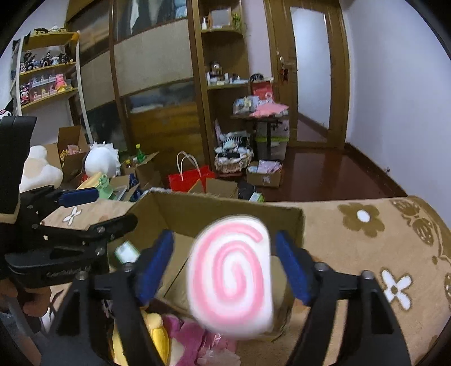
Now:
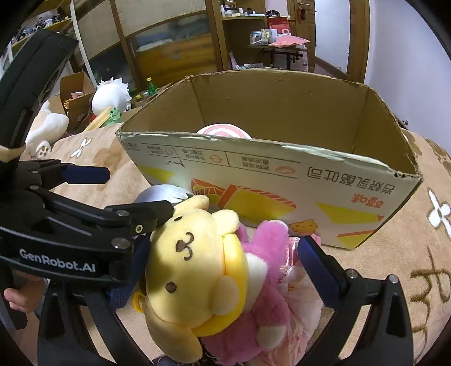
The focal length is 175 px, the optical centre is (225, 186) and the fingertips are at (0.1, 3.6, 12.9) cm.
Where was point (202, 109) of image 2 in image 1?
[165, 216]
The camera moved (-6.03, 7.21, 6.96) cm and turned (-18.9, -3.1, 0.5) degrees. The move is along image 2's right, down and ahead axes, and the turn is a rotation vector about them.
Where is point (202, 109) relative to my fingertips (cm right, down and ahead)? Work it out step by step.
In image 1: (165, 216)
Lens distortion: too large to triangulate
Depth ≈ 24.9 cm
Right of the camera ≈ -3.5 cm
Down from the camera ≈ -12.0 cm
From the fingertips = (right, down, depth) − fingertips = (-3.5, -12.0, 24.9) − (0.1, 3.6, 12.9) = (-3.6, -15.6, 12.0) cm
If I closed now, would that point be between the fingertips? no
